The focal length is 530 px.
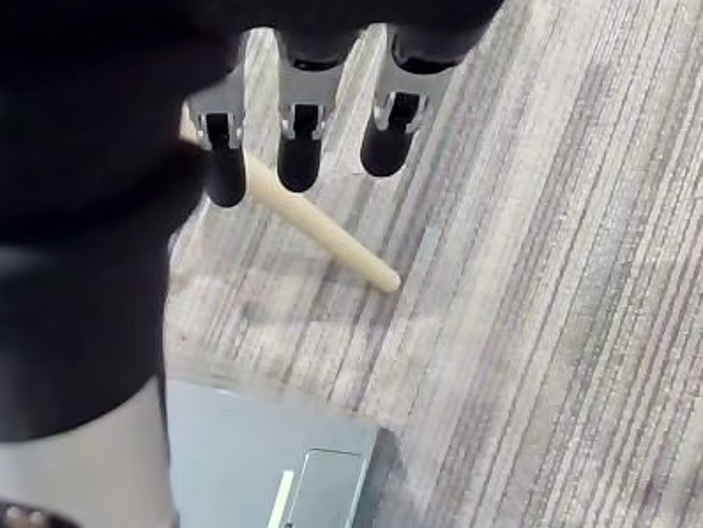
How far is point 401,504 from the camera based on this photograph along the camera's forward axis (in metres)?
0.525

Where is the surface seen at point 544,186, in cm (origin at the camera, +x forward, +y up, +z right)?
(53.4, 7.5, 18.2)

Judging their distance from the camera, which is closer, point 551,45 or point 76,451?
point 76,451

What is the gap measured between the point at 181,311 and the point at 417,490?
43.1 cm

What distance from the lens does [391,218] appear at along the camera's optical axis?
2.028 feet

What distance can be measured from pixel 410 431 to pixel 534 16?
0.454m

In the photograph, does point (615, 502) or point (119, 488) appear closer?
point (119, 488)

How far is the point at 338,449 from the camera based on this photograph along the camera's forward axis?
508 millimetres

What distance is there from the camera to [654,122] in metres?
0.498

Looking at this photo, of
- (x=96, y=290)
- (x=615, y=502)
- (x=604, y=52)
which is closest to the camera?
(x=96, y=290)

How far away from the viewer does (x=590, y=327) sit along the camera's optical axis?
18.96 inches

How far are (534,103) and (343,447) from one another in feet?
1.286

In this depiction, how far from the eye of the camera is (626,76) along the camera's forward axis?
0.521 metres

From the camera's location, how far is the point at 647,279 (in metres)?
0.470

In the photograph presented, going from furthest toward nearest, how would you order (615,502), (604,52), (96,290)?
(604,52), (615,502), (96,290)

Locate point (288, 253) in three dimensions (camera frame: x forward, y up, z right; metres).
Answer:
(0.687, 0.014, -0.083)

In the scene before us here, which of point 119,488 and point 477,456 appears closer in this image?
point 119,488

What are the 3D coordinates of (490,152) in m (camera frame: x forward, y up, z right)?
(0.574, 0.117, 0.142)

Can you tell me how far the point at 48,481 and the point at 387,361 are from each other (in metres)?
0.518

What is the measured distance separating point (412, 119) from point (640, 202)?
40.6cm

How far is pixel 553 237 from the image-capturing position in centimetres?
51.7

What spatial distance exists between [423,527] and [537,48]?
1.602ft

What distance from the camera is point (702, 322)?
0.443 metres
